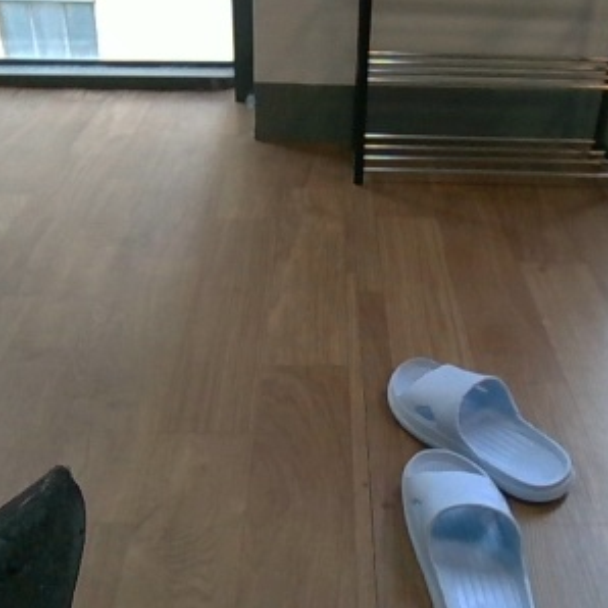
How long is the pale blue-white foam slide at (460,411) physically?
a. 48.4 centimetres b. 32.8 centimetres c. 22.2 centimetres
c
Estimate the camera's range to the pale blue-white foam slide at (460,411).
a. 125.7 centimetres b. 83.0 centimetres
b
